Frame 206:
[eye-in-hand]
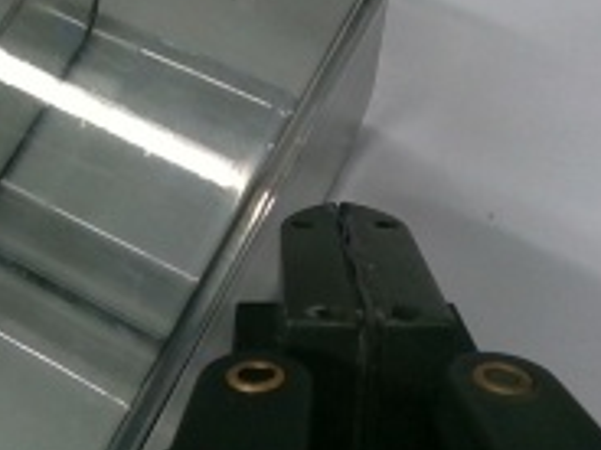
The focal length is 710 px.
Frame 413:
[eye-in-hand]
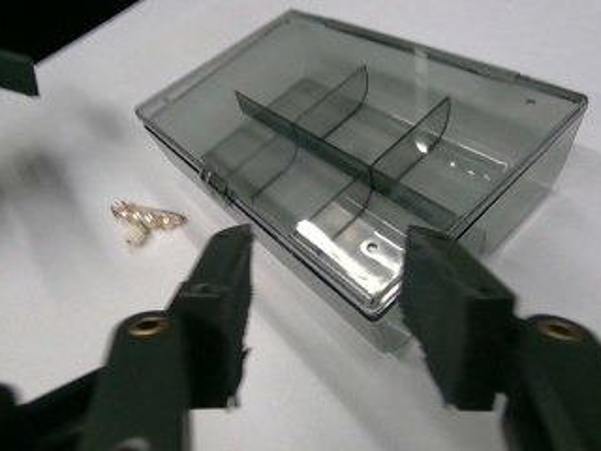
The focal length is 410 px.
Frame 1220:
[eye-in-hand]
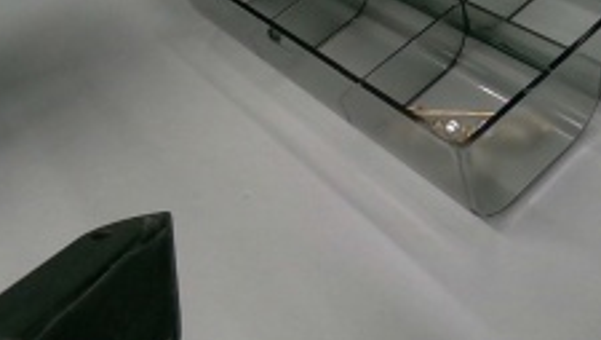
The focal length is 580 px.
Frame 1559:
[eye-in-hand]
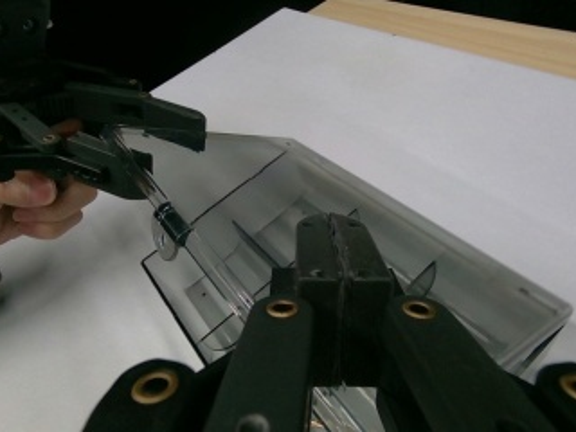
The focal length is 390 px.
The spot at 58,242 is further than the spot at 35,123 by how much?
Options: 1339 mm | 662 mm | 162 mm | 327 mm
162 mm
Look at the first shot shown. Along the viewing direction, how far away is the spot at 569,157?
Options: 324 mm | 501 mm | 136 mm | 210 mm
136 mm
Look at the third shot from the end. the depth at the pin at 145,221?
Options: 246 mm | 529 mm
246 mm
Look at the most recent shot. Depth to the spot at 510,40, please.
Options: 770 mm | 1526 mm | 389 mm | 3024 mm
389 mm
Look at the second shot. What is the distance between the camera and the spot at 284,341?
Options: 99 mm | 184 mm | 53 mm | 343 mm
184 mm
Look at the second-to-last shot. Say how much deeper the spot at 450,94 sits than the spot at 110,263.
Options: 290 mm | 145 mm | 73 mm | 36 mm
145 mm
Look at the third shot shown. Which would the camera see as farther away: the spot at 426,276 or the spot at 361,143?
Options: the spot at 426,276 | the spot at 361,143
the spot at 361,143
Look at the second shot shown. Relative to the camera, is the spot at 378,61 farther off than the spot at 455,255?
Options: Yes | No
Yes
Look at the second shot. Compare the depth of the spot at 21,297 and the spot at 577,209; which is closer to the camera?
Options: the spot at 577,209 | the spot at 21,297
the spot at 577,209
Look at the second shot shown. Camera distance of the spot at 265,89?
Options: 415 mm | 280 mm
280 mm
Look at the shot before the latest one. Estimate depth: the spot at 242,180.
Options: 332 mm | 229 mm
229 mm
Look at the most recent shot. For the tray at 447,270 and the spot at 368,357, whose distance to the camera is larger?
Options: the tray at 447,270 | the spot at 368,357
the tray at 447,270
